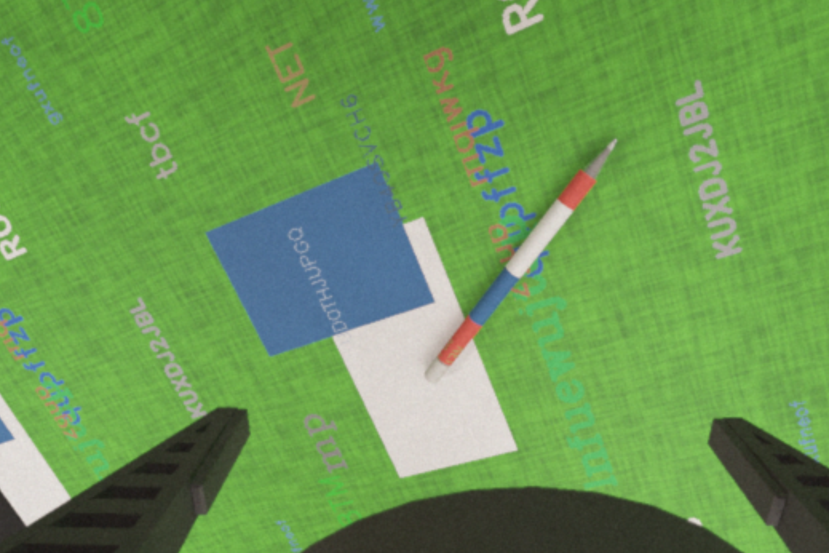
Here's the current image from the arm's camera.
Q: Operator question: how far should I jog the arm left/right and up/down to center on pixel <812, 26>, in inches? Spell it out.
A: Right five inches, then up four inches
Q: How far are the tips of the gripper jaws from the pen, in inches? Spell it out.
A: Four inches
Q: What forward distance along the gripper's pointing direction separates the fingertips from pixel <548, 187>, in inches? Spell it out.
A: Four inches
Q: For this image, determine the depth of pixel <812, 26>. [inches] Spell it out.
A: Seven inches
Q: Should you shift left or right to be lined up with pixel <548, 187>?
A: Right
